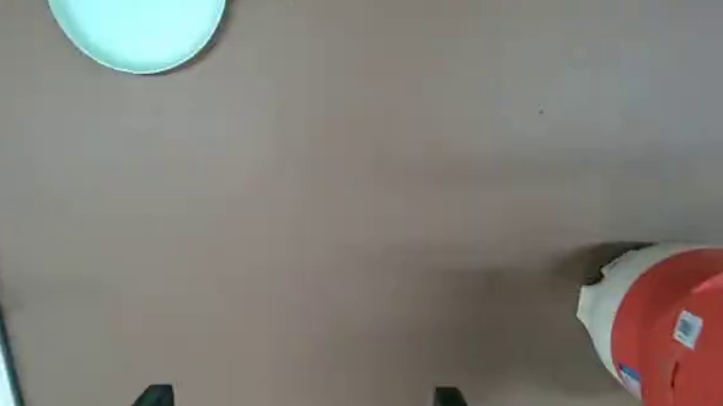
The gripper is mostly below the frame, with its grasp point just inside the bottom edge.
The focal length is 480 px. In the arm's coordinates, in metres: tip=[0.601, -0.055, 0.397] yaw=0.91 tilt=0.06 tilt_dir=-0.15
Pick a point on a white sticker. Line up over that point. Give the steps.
White sticker: at (687, 329)
Spot straight below the gripper: (320, 223)
Error right in the image: about 0.312 m
Error up in the image: about -0.069 m
Image right, in the arm's axes = (cos(yaw), sin(yaw)) = (cos(0.91), sin(0.91)) = (0.614, 0.790)
Image up, in the arm's axes = (-sin(yaw), cos(yaw)) = (-0.790, 0.614)
Move = error right * image right + error up * image up = 0.312 * (0.614, 0.790) + (-0.069) * (-0.790, 0.614) = (0.246, 0.204) m
Goal = tip + move = (0.601, -0.055) + (0.246, 0.204) = (0.847, 0.149) m
Distance to move = sqrt(0.246^2 + 0.204^2) = 0.320 m
Already lined up (within 0.02 m)? 0.320 >= 0.02, so no
